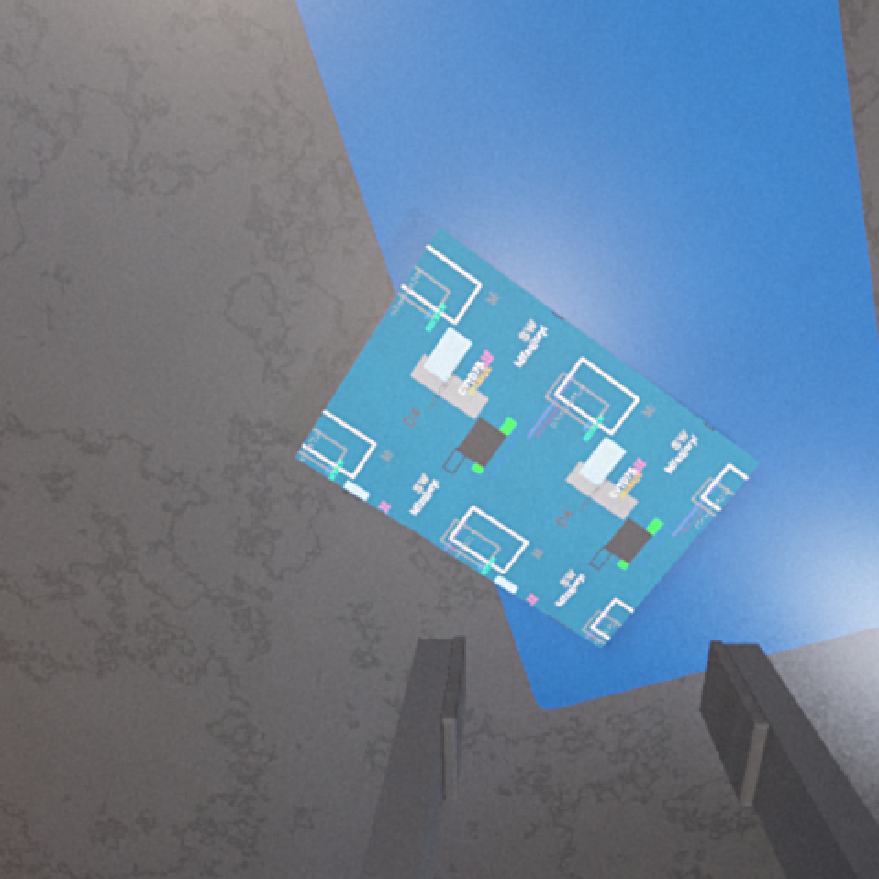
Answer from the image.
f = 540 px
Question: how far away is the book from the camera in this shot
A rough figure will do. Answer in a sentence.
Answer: That's 29 cm.

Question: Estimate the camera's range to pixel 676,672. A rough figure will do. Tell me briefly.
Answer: Maybe 34 cm.

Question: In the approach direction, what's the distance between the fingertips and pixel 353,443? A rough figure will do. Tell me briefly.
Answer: Approximately 18 cm.

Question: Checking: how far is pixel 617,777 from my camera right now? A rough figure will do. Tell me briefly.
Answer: Somewhere near 36 cm.

